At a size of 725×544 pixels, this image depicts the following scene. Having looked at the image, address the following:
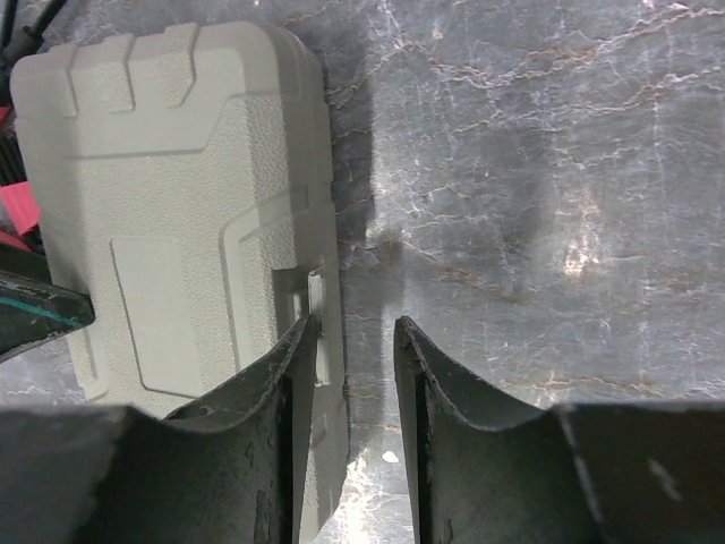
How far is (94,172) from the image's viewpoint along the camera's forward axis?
0.525ft

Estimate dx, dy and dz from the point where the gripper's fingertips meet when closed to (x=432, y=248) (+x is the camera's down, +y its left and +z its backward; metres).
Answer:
(-0.027, -0.030, -0.026)

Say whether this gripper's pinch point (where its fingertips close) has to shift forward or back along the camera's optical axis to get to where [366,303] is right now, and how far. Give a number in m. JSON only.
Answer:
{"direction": "forward", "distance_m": 0.042}

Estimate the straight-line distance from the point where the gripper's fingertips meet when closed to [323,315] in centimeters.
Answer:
1.6

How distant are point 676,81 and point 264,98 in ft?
0.417

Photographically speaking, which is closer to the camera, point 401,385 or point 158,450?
point 158,450

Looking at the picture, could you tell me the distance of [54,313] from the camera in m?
0.170

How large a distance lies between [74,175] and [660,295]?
21.6 cm

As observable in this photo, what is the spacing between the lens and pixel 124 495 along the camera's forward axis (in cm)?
3.3

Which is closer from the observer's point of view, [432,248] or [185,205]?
[185,205]

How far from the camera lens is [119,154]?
0.155 m

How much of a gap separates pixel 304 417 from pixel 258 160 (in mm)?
79

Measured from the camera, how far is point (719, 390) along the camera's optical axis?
155 millimetres

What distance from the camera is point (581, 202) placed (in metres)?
0.154

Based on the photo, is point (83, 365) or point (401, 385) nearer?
point (401, 385)

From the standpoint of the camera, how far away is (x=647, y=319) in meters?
0.157

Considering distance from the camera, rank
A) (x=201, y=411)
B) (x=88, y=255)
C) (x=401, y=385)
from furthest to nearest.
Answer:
1. (x=88, y=255)
2. (x=401, y=385)
3. (x=201, y=411)

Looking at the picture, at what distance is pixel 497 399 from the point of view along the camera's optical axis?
0.079m

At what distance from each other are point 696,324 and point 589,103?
3.32 inches

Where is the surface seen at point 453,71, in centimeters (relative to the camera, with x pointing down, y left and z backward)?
(-7.1, -3.3, -15.6)

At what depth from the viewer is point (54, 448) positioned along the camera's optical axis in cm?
3.3

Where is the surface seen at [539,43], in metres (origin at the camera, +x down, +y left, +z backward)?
(-0.076, -0.059, -0.145)

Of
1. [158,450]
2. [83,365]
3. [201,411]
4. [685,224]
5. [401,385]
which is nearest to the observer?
[158,450]

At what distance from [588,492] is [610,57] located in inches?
5.94

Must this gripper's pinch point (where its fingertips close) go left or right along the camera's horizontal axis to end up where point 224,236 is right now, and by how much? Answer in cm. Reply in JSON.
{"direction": "left", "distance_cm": 4.4}

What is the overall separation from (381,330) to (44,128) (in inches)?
5.90

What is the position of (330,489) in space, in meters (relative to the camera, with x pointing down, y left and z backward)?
(0.088, 0.012, -0.181)
